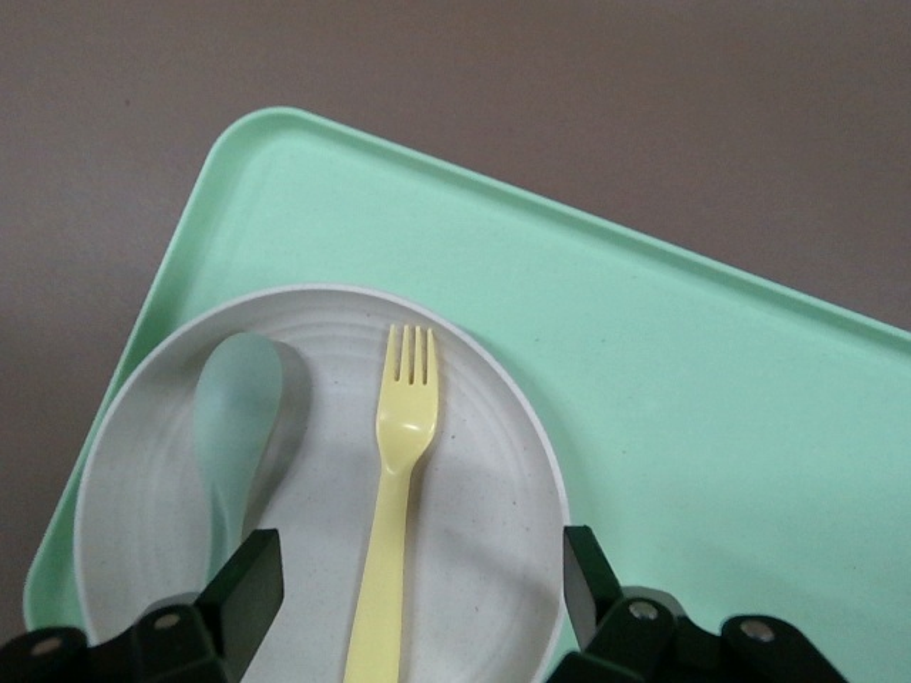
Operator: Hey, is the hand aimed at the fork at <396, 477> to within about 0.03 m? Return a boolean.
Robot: True
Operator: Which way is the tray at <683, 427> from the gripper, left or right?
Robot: Right.
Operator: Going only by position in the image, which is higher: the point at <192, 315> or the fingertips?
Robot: The point at <192, 315>.
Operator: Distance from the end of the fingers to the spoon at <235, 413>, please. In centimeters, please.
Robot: Roughly 8.6 cm.
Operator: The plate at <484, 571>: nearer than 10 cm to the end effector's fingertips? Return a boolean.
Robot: True
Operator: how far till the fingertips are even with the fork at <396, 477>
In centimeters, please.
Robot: Roughly 4.6 cm.
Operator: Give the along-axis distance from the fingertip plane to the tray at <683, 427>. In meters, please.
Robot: Roughly 0.060 m.
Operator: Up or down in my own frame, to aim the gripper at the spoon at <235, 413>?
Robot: Up.
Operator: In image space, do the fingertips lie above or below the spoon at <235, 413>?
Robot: Below.
